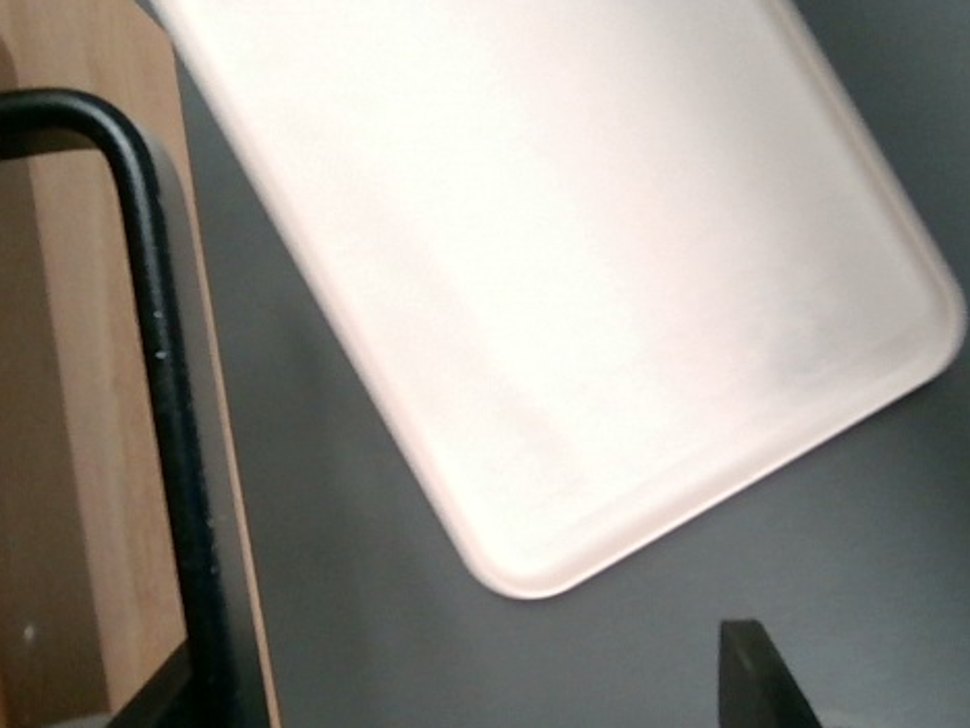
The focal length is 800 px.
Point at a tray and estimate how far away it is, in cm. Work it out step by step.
Location: (610, 245)
Edge pixels: (313, 286), (793, 11)
Span in the image = sqrt((793 - 313)^2 + (286 - 11)^2) = 553 px
True span: about 28.0 cm
Depth = focal length * true span / span in the image = 800 * 28.0 / 553 = 40.5 cm
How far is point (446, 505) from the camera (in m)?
0.395
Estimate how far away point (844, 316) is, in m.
0.399
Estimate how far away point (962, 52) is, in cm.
40.6
